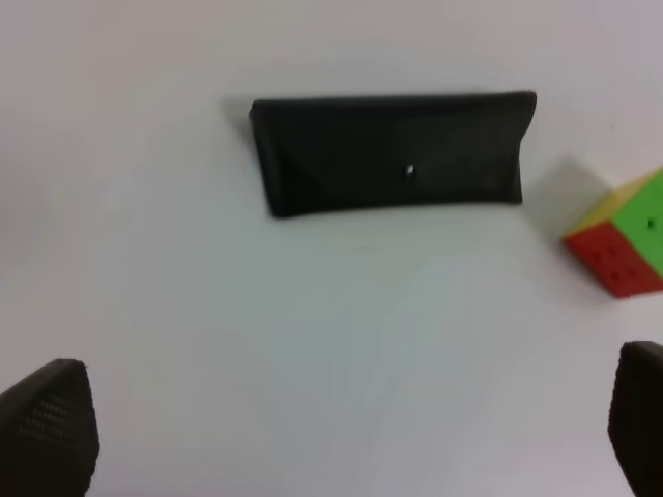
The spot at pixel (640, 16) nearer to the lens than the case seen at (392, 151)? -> No
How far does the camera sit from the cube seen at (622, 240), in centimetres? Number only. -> 35.5
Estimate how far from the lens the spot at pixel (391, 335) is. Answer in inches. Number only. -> 14.9
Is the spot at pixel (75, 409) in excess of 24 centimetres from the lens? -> No
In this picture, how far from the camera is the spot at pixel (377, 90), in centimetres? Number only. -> 40.8
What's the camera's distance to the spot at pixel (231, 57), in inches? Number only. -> 15.6
